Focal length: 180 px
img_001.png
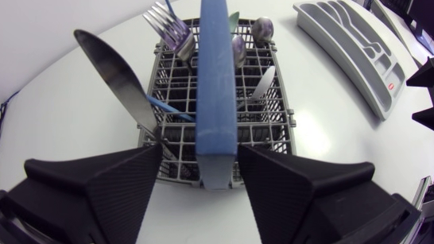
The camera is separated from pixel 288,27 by 40.0 centimeters.
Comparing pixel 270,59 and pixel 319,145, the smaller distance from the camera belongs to pixel 270,59.
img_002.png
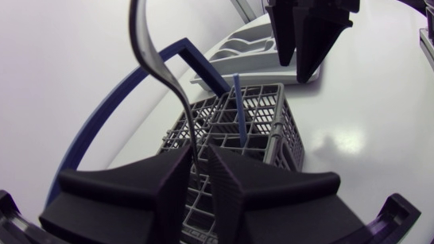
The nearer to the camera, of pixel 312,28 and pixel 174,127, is pixel 312,28.
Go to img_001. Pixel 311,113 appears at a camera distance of 30.3 centimeters.
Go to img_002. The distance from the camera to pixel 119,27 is 58.6 centimeters.
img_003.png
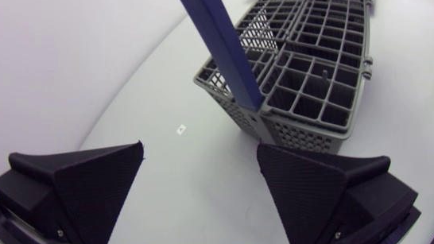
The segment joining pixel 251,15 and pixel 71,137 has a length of 68.0 centimeters.
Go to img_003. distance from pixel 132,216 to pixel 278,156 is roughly 31.3 centimeters
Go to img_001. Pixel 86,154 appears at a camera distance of 27.0 centimeters.
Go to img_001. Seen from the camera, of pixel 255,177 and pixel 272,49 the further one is pixel 272,49.
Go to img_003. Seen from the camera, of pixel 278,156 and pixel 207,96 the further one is pixel 207,96.
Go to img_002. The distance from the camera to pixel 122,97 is 12.2 centimeters.
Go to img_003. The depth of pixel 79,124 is 50.7 centimeters.
